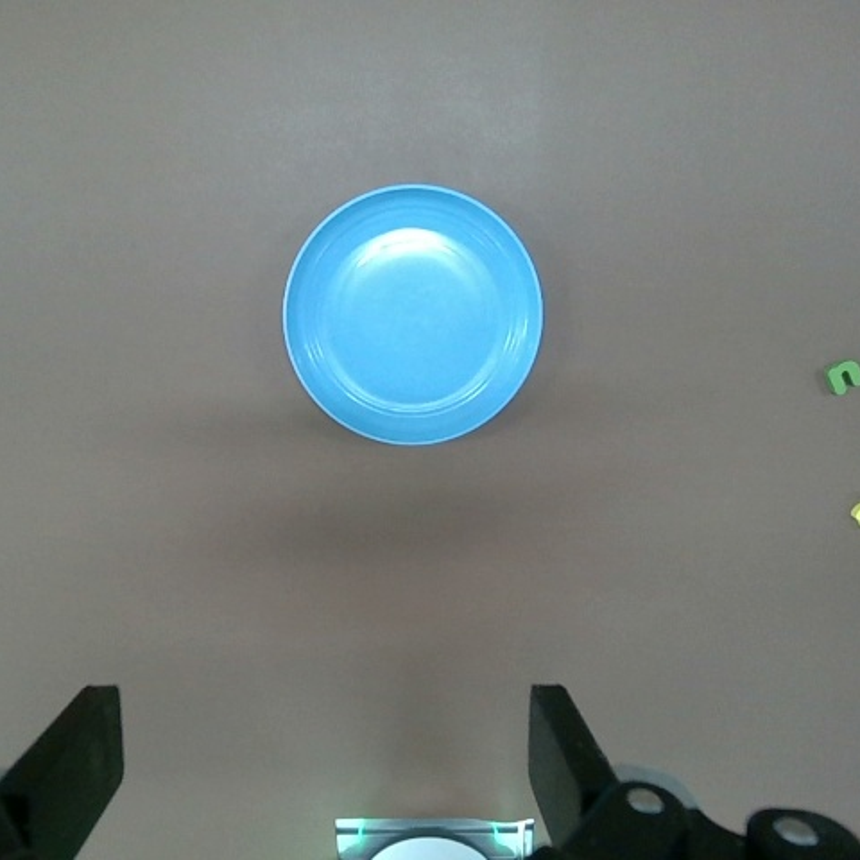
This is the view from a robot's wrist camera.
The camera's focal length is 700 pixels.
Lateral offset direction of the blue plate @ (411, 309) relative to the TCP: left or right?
right

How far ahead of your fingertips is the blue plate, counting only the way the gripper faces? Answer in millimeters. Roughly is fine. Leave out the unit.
393

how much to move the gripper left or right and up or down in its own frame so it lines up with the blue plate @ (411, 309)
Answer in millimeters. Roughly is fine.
right: 41; up: 129

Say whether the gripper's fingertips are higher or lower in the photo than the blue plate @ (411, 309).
lower

